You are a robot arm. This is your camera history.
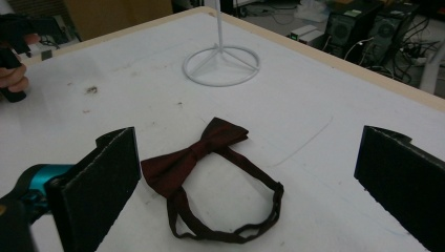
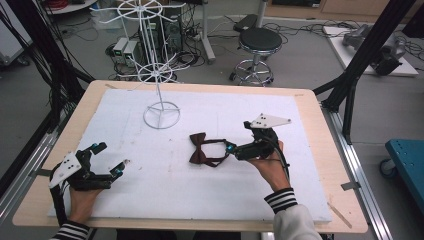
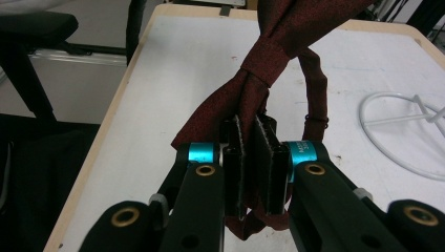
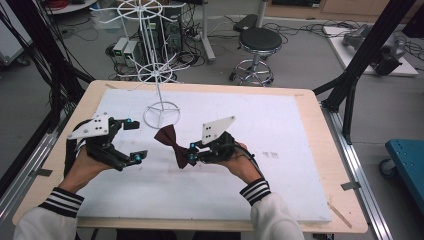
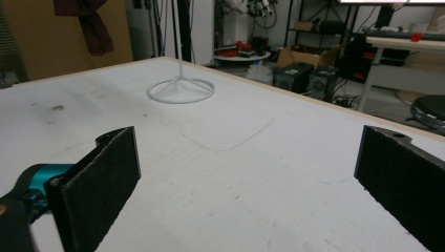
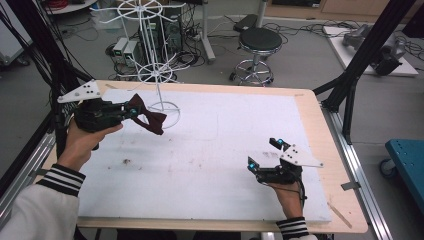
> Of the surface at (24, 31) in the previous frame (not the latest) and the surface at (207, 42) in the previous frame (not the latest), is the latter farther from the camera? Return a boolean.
true
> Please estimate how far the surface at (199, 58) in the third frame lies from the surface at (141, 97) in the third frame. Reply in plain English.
Around 0.114 m, point to point.
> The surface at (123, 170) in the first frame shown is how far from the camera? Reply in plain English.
0.078 m or so.
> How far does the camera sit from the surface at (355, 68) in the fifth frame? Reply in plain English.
I'd estimate 2.486 m.
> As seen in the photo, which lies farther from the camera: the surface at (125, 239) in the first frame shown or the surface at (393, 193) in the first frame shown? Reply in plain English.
My answer is the surface at (125, 239) in the first frame shown.
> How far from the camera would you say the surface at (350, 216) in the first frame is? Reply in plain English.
Looks like 0.204 m.
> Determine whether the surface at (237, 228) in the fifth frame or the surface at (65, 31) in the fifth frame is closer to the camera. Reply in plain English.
Should be the surface at (237, 228) in the fifth frame.
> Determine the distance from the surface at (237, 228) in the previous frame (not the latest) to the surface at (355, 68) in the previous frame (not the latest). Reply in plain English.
Looks like 2.807 m.
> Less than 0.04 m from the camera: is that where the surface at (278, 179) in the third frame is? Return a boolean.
false
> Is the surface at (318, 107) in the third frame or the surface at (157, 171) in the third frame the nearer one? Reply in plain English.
The surface at (318, 107) in the third frame.
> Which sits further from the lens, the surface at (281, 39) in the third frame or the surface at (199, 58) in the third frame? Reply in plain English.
The surface at (199, 58) in the third frame sits farther back.
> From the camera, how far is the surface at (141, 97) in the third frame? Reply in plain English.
About 0.289 m from the camera.
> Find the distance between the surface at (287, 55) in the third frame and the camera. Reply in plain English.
Depth: 0.097 m.
